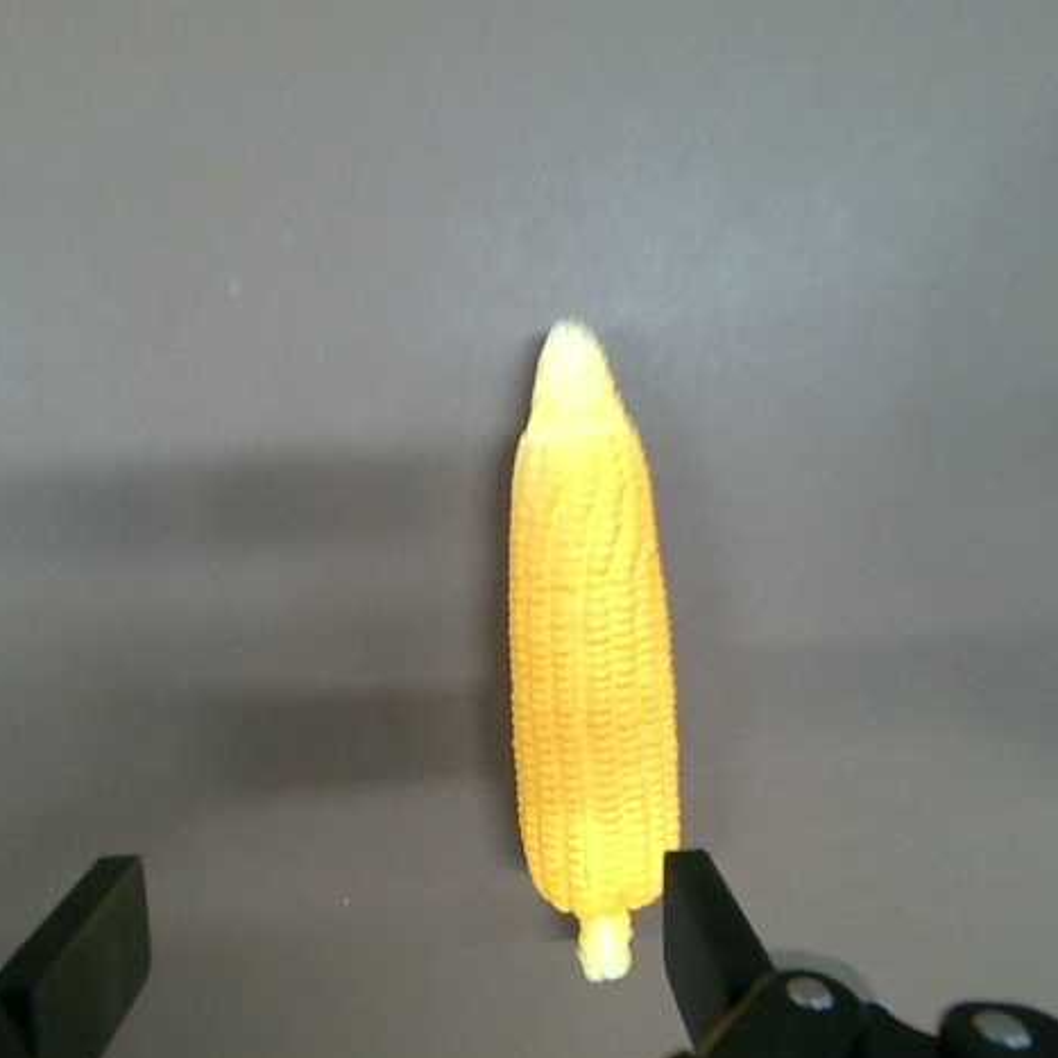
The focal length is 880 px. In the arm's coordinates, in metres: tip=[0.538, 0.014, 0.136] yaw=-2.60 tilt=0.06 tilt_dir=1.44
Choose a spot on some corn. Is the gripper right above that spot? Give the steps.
Corn: at (592, 658)
Spot straight below the gripper: (445, 660)
Offset right in the image ≈ 0.044 m
Offset up in the image ≈ 0.015 m
Image right, in the arm's axes = (cos(yaw), sin(yaw)) = (cos(-2.60), sin(-2.60)) = (-0.857, -0.516)
Image up, in the arm's axes = (-sin(yaw), cos(yaw)) = (0.516, -0.857)
Move = offset right × image right + offset up × image up = 0.044 × (-0.857, -0.516) + 0.015 × (0.516, -0.857) = (-0.030, -0.036) m
New position = tip + move = (0.538, 0.014) + (-0.030, -0.036) = (0.508, -0.022) m
Length of the move = √((-0.030)² + (-0.036)²) = 0.047 m
Lined up (within 0.02 m)? 0.047 ≥ 0.02, so no
